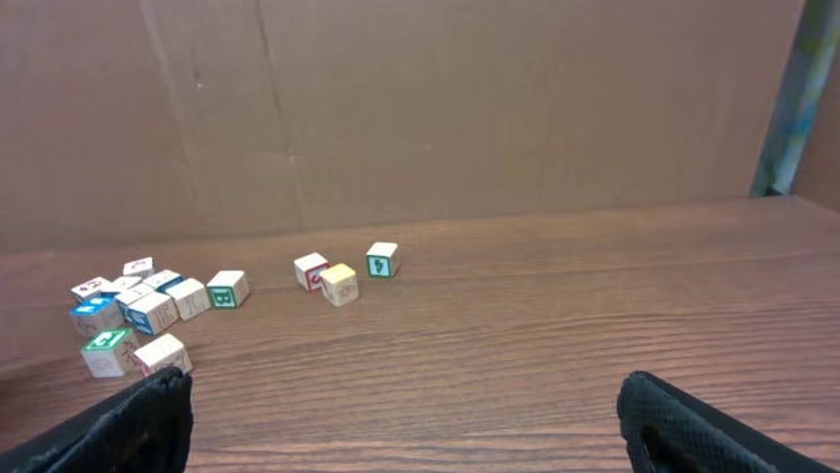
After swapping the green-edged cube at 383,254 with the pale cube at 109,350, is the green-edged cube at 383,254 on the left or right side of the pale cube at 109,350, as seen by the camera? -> Left
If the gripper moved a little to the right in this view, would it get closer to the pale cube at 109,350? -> No
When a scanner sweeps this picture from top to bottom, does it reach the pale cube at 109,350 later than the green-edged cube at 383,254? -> Yes
